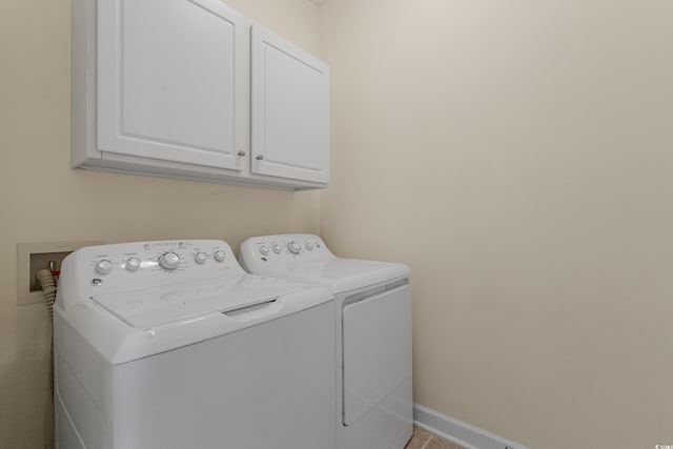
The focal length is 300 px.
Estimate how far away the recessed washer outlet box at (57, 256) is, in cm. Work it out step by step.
Edge pixels: (17, 244), (103, 243)
Real size ≈ 30.2 cm
Apparent size = √((103 - 17)² + (244 - 243)²) = 86 px
Depth = focal length · real size / apparent size = 300 · 30.2 / 86 = 105.3 cm
